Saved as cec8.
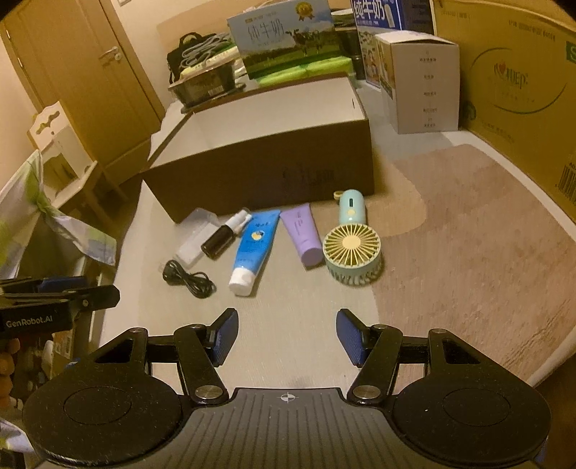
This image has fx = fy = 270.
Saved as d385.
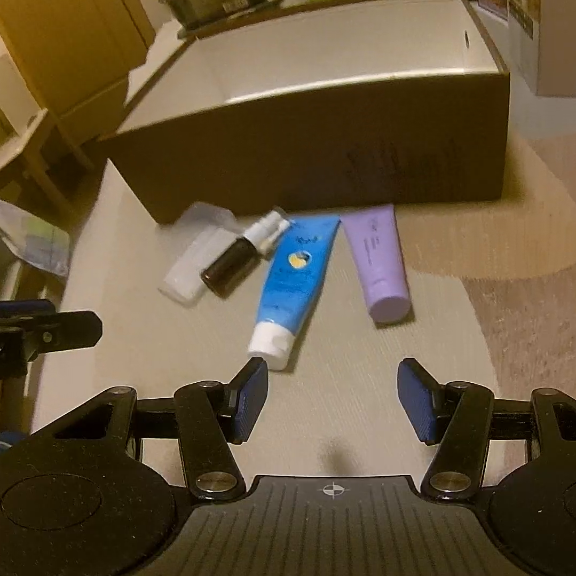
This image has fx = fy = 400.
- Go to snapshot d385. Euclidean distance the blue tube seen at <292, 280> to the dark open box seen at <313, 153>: 9.7 centimeters
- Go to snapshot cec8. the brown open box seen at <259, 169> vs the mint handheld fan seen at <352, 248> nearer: the mint handheld fan
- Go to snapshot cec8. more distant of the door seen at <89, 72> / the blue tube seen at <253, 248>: the door
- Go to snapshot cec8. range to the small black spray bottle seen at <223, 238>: 36.9 centimeters
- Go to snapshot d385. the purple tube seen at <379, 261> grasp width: 3.2 centimeters
